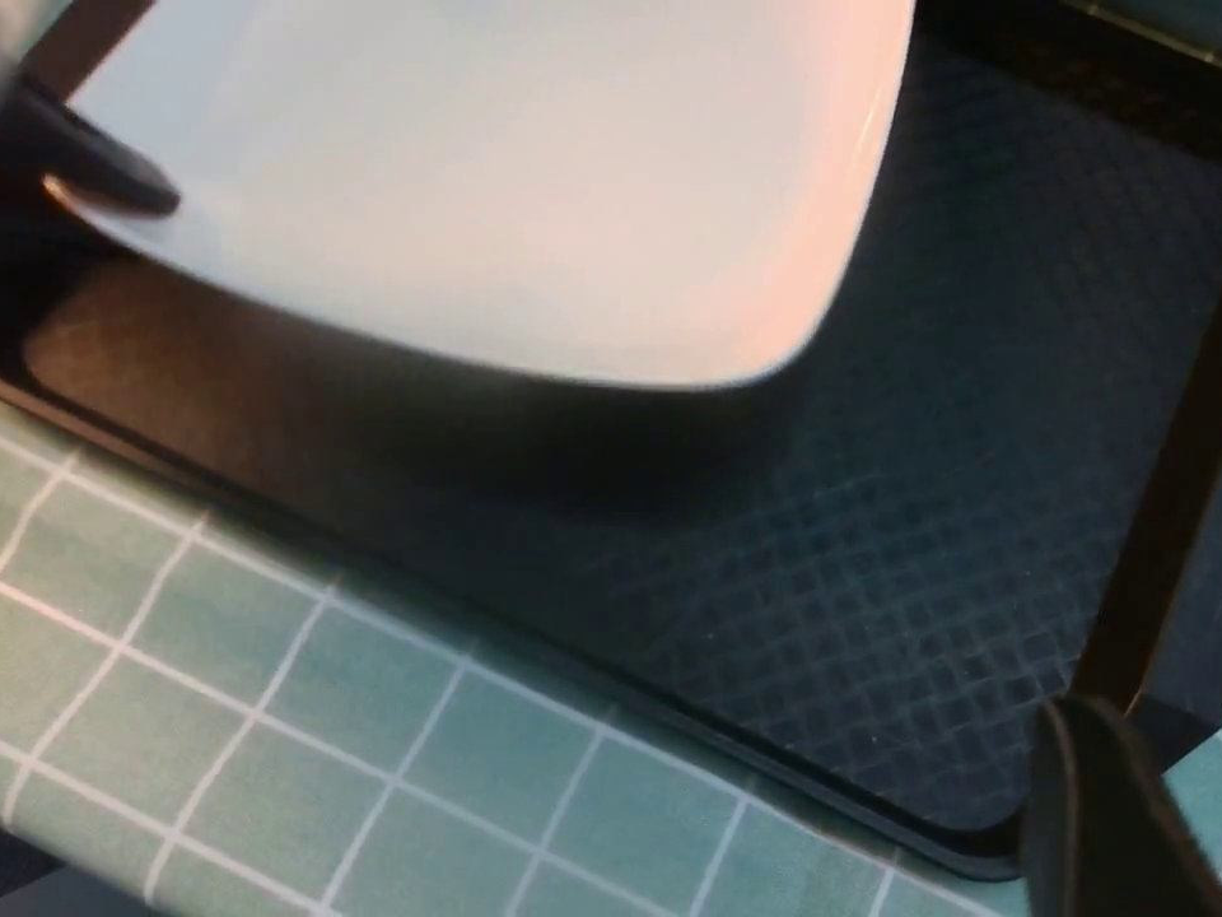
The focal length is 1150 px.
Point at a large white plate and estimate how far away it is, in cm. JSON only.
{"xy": [539, 186], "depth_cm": 40.1}
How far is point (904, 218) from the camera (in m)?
0.414
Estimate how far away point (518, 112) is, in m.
0.415
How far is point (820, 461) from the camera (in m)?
0.383
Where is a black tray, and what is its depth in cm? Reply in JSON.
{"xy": [997, 545], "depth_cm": 37.7}
